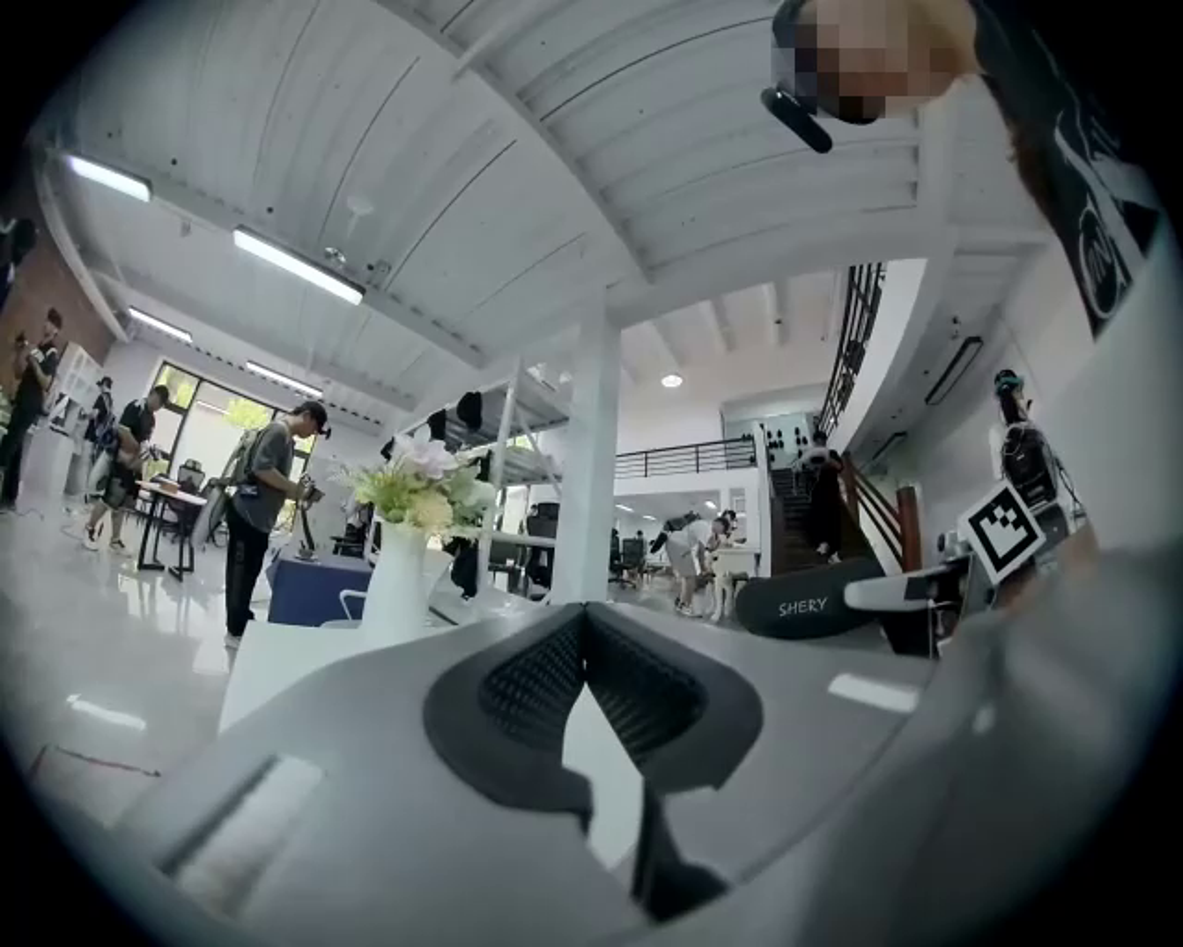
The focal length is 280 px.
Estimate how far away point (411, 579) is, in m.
0.350
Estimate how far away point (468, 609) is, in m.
1.167
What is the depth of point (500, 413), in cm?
183.1
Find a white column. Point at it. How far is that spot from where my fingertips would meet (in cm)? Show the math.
Where the fingertips would meet: at (603, 595), depth ≈ 11.0 cm
White column: at (588, 444), depth ≈ 160.1 cm
Forward = object depth − fingertip depth = 160.1 − 11.0 = 149.1 cm
Right of the fingertips ≈ 1.7 cm
Down from the fingertips ≈ -18.6 cm
Total distance = √(forward² + right² + down²) = √(149.1² + 1.7² + (-18.6)²) = 150.3 cm
